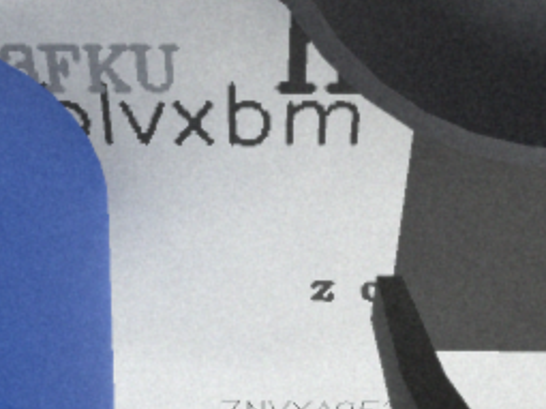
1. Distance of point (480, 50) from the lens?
11.4 cm.
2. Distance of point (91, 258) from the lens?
10.7 cm.
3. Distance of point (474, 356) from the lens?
16.8 cm.
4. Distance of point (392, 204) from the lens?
14.7 cm.
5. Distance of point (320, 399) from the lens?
17.4 cm.
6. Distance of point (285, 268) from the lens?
15.4 cm.
